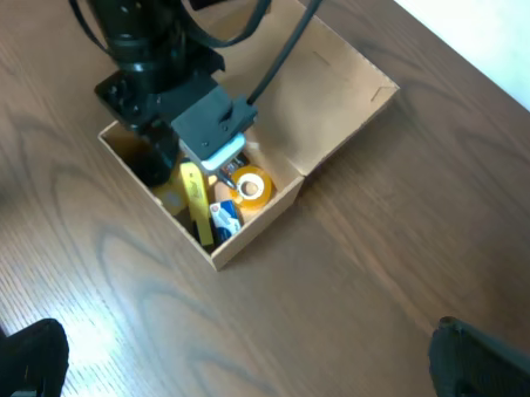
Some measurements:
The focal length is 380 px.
width across the yellow tape roll at pixel (x=252, y=192) (cm): 4.7
the yellow tape roll at pixel (x=252, y=192) camera distance (cm): 49.6
